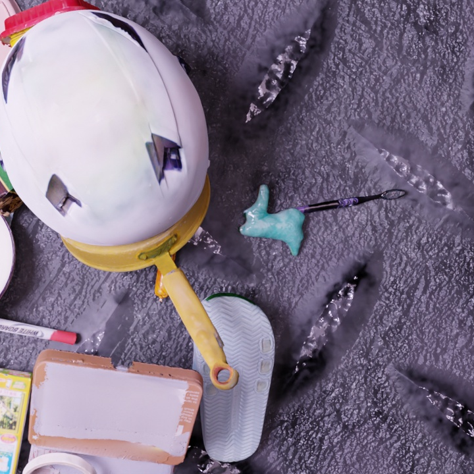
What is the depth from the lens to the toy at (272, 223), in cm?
81.7
